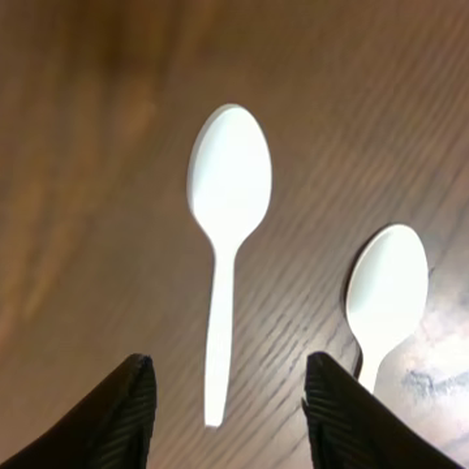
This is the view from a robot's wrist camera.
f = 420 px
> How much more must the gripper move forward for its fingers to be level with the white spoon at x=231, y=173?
116 mm
